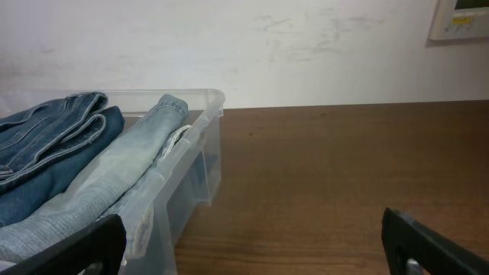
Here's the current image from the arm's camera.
the pale denim garment seen at <112, 172> fingertip range	18.7 cm
